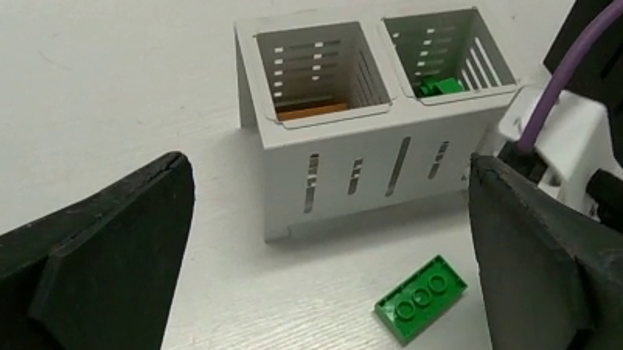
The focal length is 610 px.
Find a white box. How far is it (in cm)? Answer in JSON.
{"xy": [401, 147], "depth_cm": 40.4}
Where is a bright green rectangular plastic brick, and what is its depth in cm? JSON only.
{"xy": [409, 310], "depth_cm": 43.5}
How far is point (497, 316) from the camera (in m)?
0.119
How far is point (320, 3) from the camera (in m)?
0.621
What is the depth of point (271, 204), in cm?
41.7
